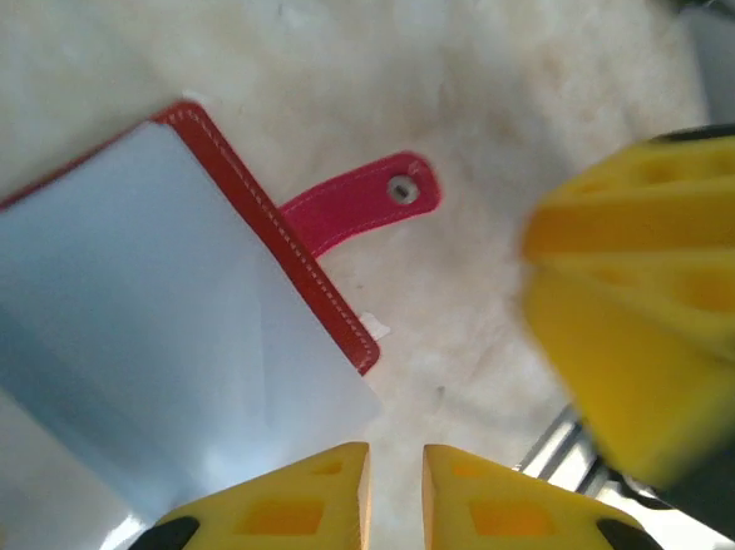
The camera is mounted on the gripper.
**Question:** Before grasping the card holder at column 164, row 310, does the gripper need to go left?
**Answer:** yes

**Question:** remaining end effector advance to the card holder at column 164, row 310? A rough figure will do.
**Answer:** approx. 4 centimetres

